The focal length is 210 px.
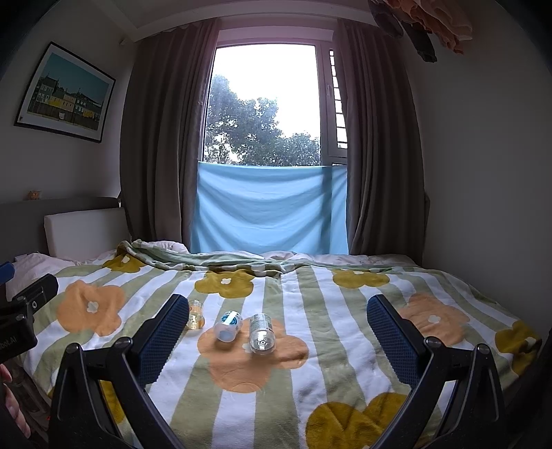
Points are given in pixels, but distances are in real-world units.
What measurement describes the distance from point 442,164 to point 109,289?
6.120 feet

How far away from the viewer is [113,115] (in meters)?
0.99

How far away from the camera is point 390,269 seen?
3.039ft

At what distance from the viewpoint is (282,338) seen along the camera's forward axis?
1.670 ft

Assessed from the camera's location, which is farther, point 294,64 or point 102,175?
point 294,64

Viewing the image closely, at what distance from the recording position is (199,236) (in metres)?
1.43

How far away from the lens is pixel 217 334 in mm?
489

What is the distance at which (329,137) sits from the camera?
4.574 feet

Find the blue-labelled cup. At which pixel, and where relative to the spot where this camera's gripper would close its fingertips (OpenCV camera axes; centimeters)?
[228, 324], offset (-11.9, 18.8, 36.2)

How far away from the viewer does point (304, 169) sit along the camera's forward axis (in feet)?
4.57

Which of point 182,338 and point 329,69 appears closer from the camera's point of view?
point 182,338

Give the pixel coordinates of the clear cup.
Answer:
(261, 333)

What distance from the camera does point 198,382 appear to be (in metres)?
0.33

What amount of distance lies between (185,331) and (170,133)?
1.15 meters

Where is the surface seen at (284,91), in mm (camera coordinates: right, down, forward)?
(69, -1086, 1333)

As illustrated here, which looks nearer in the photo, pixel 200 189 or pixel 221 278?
pixel 221 278

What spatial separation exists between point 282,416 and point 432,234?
1.44 meters

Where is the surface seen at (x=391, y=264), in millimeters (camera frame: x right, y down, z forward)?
(643, 161, 1045)

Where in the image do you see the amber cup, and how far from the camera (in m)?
[195, 313], 0.534 m

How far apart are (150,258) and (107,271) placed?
0.26 m
